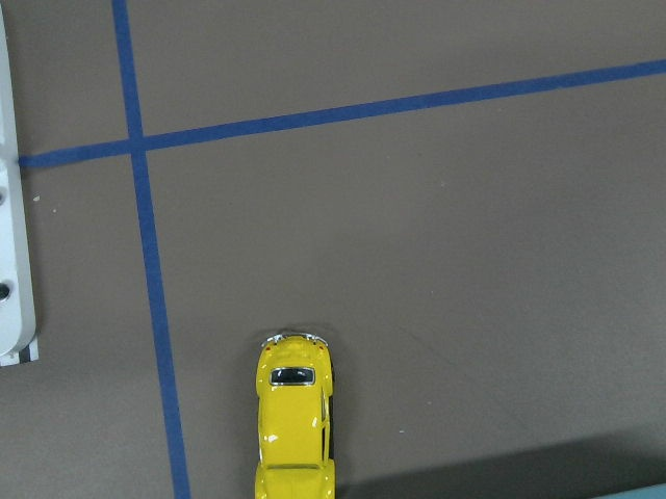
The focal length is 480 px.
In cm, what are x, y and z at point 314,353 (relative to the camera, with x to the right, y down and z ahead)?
(-1.1, 6.5, 29.3)

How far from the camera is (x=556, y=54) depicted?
1.112 feet

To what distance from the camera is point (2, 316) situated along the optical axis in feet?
0.986

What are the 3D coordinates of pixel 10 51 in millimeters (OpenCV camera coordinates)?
(-226, -138, 334)

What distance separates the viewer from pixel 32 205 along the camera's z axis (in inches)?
12.72

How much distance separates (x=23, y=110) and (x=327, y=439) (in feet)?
0.981

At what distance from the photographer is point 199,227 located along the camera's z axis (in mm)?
324

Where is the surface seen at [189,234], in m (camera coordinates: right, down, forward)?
(-0.097, -0.009, 0.324)

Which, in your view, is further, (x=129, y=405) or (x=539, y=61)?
(x=539, y=61)

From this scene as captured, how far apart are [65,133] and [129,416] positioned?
0.642ft

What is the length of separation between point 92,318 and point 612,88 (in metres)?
0.389

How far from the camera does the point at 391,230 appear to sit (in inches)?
12.79

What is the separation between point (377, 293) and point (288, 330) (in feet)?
0.208

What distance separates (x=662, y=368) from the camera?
0.313 meters

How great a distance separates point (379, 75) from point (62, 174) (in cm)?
22.8

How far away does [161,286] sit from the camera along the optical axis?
1.050 ft

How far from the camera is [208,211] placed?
1.068ft

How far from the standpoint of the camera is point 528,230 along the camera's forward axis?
0.323 meters

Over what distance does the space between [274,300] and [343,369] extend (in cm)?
6.4

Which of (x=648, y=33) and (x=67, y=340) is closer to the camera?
(x=67, y=340)
